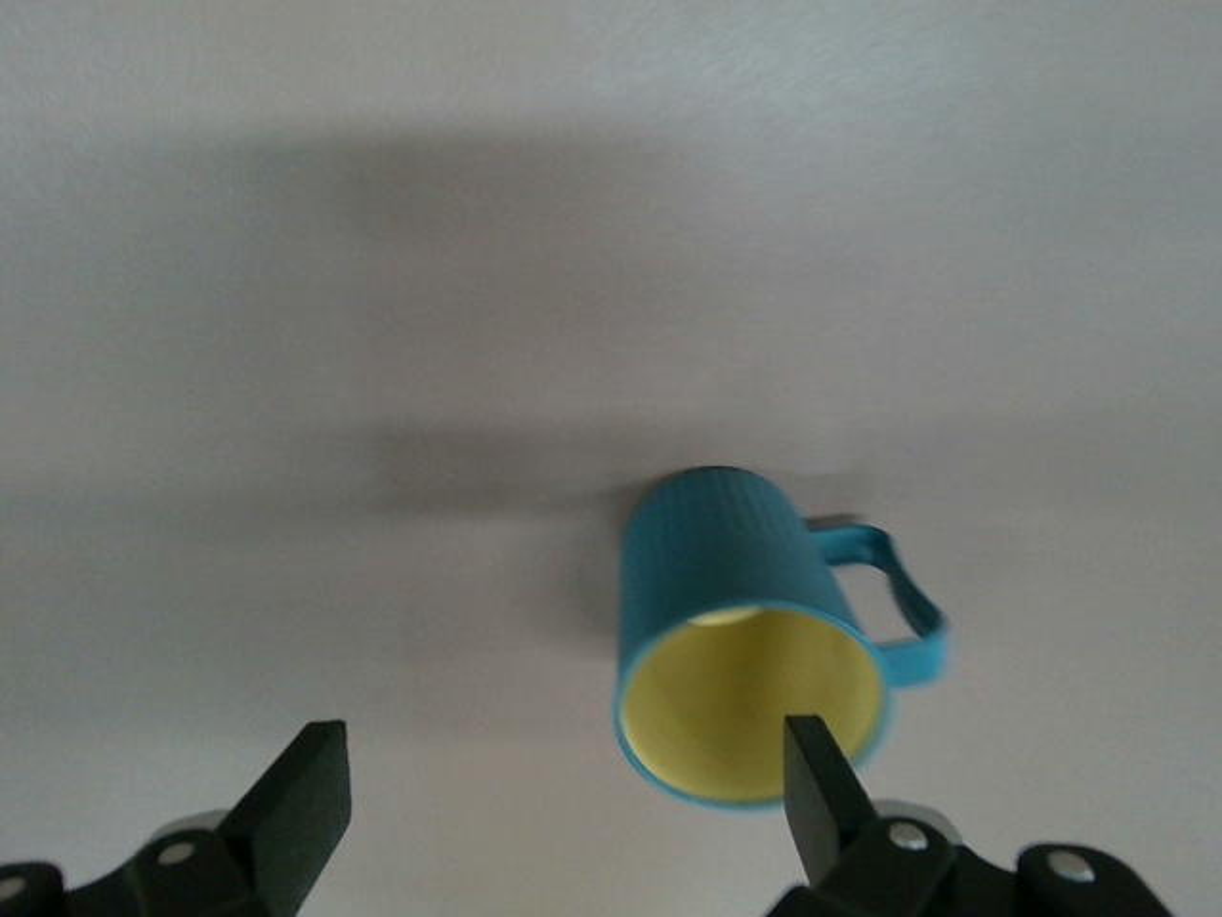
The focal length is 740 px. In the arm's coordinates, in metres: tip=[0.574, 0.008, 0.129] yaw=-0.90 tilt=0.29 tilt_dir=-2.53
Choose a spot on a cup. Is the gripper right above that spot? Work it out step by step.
Cup: pixel (739, 631)
Going straight down, the gripper lands at: (590, 477)
Offset right in the image ≈ 0.061 m
Offset up in the image ≈ -0.063 m
Image right, in the arm's axes = (cos(yaw), sin(yaw)) = (cos(-0.90), sin(-0.90)) = (0.622, -0.783)
Image up, in the arm's axes = (-sin(yaw), cos(yaw)) = (0.783, 0.622)
Move = offset right × image right + offset up × image up = 0.061 × (0.622, -0.783) + (-0.063) × (0.783, 0.622) = (-0.011, -0.087) m
New position = tip + move = (0.574, 0.008) + (-0.011, -0.087) = (0.563, -0.079) m
Distance to move = √((-0.011)² + (-0.087)²) = 0.088 m
Lined up (within 0.02 m)? 0.088 ≥ 0.02, so no
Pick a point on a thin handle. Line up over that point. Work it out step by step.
Thin handle: pixel (913, 660)
Going straight down, the gripper lands at: (590, 477)
Offset right in the image ≈ 0.104 m
Offset up in the image ≈ -0.029 m
Image right, in the arm's axes = (cos(yaw), sin(yaw)) = (cos(-0.90), sin(-0.90)) = (0.622, -0.783)
Image up, in the arm's axes = (-sin(yaw), cos(yaw)) = (0.783, 0.622)
Move = offset right × image right + offset up × image up = 0.104 × (0.622, -0.783) + (-0.029) × (0.783, 0.622) = (0.042, -0.099) m
New position = tip + move = (0.574, 0.008) + (0.042, -0.099) = (0.616, -0.091) m
Distance to move = √(0.042² + (-0.099)²) = 0.108 m
Already lined up (within 0.02 m)? 0.108 ≥ 0.02, so no
